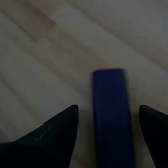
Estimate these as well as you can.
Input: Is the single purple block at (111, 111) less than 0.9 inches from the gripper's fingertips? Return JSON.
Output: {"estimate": true}
